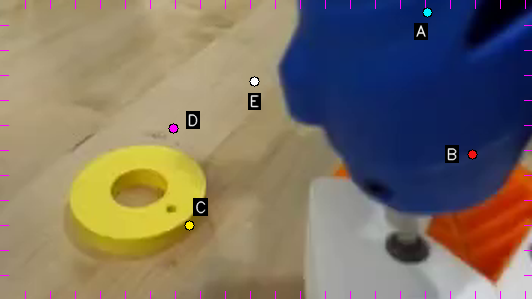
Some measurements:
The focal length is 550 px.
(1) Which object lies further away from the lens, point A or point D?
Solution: point D
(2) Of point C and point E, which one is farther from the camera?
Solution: point E
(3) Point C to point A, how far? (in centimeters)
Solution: 29.5
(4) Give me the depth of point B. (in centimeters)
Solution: 10.7
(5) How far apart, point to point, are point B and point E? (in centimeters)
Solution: 41.0
